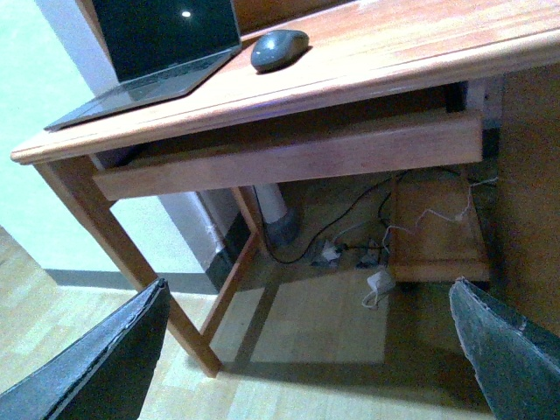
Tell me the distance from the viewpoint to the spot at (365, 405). 810 millimetres
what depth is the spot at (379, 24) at 435 millimetres
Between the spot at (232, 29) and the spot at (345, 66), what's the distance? 340 millimetres
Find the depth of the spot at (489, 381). 86 millimetres
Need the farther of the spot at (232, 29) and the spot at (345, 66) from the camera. the spot at (232, 29)
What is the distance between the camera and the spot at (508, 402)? 80 millimetres
